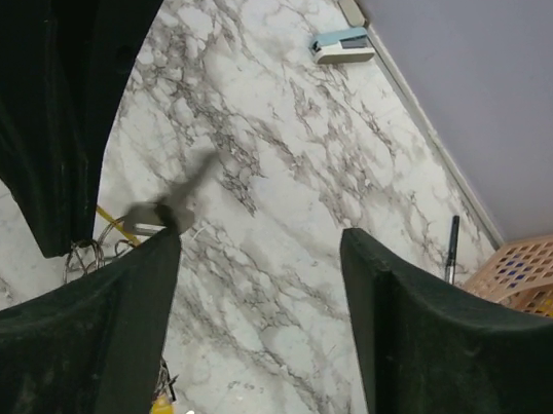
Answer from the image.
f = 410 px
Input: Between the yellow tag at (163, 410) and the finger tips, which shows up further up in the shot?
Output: The finger tips.
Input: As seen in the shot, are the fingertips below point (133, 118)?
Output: Yes.
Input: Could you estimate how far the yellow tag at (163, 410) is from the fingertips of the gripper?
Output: Roughly 37.8 cm.
